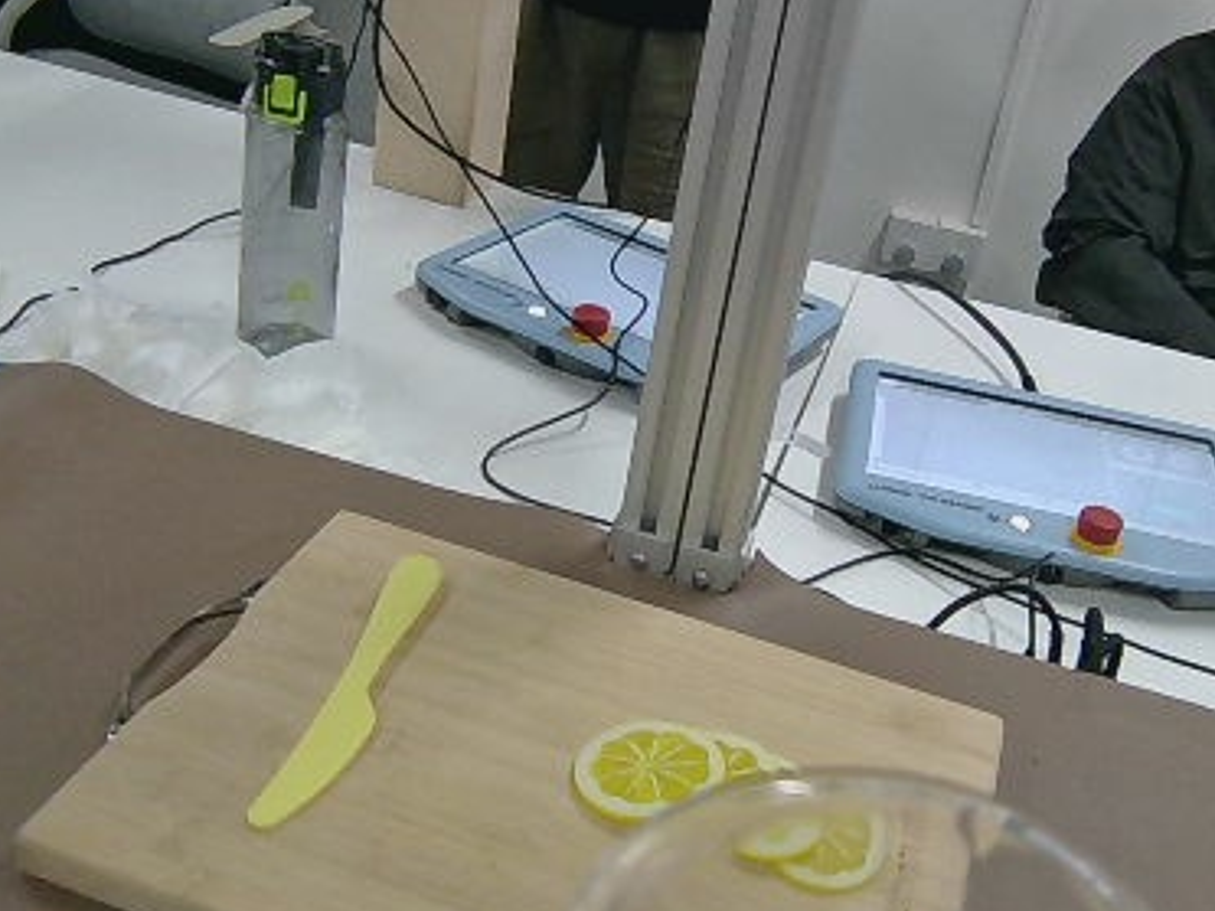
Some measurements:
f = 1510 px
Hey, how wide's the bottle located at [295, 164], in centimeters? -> 6.9cm
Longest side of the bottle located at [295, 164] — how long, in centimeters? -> 22.3cm
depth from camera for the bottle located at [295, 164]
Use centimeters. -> 102.2cm
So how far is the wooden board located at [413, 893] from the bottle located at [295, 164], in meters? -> 0.607m
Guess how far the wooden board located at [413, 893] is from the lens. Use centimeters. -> 53.4cm
